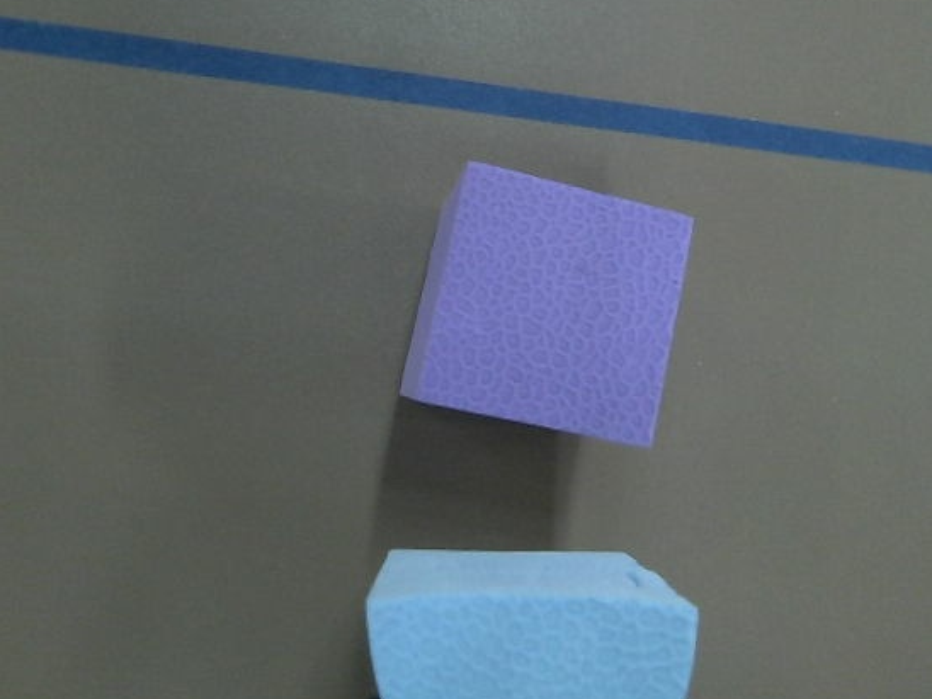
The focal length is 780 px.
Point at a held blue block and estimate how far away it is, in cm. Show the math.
Location: (531, 635)
Edge pixels: (366, 636), (698, 636)
Apparent size = 698 - 366 = 332 px
Actual size: about 6.3 cm
Distance = focal length * actual size / apparent size = 780 * 6.3 / 332 = 14.8 cm
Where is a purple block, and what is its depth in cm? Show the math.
Location: (553, 323)
Edge pixels: (525, 422), (574, 186)
Apparent size = sqrt((574 - 525)^2 + (422 - 186)^2) = 241 px
Actual size: about 6.1 cm
Distance = focal length * actual size / apparent size = 780 * 6.1 / 241 = 19.7 cm
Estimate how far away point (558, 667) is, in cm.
14.9
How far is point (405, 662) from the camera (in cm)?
14.9
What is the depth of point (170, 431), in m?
0.237
